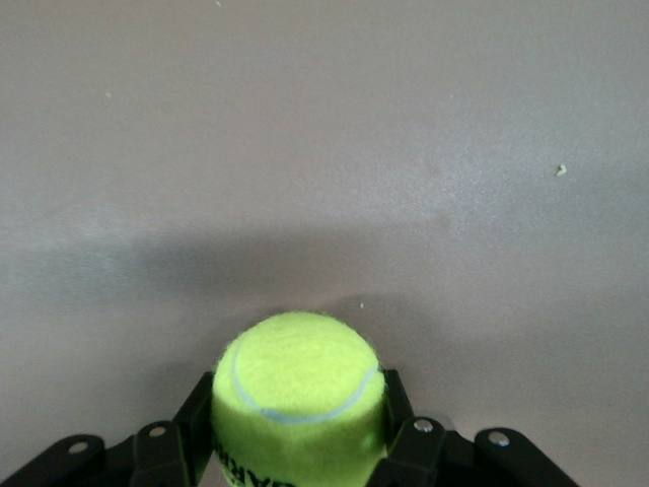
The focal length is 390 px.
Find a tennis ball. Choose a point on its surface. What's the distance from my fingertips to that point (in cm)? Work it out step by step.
Where the fingertips would meet: at (301, 388), depth ≈ 16.4 cm
Tennis ball: at (298, 390), depth ≈ 12.9 cm
Ahead = object depth - fingertip depth = 12.9 - 16.4 = -3.5 cm
Right of the fingertips ≈ 0.1 cm
Down from the fingertips ≈ -1.2 cm
Distance = √(ahead² + right² + down²) = √((-3.5)² + 0.1² + (-1.2)²) = 3.7 cm
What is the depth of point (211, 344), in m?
0.185
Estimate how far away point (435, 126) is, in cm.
17.6
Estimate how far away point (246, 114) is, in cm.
17.9
